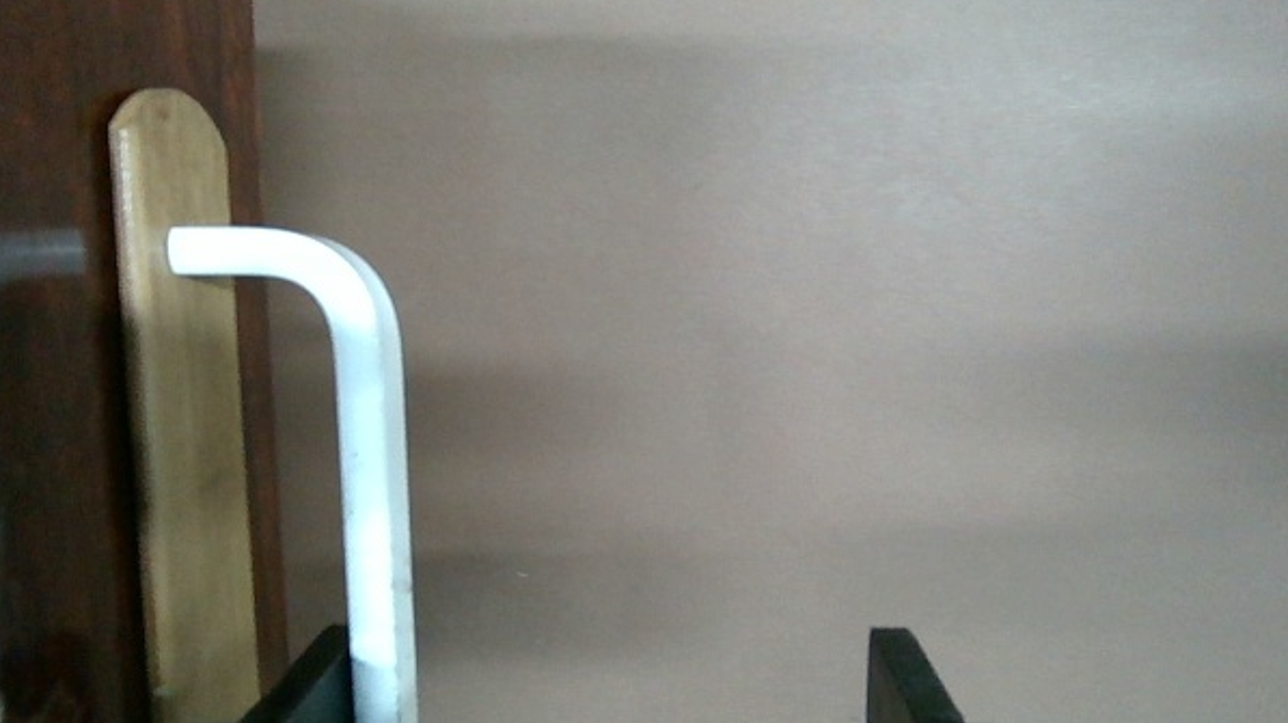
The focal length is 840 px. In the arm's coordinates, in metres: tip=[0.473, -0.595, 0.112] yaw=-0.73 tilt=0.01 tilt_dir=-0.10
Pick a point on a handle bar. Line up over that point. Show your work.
Handle bar: pixel (367, 478)
Spot straight below the gripper: (641, 515)
Error right in the image ~ -0.038 m
Error up in the image ~ 0.047 m
Image right, in the arm's axes = (cos(yaw), sin(yaw)) = (cos(-0.73), sin(-0.73)) = (0.745, -0.667)
Image up, in the arm's axes = (-sin(yaw), cos(yaw)) = (0.667, 0.745)
Move = error right * image right + error up * image up = -0.038 * (0.745, -0.667) + 0.047 * (0.667, 0.745) = (0.003, 0.060) m
Goal = tip + move = (0.473, -0.595) + (0.003, 0.060) = (0.476, -0.535) m
Distance to move = sqrt(0.003**2 + 0.060**2) = 0.060 m
Lined up before the move (within 0.02 m)? 0.060 >= 0.02, so no
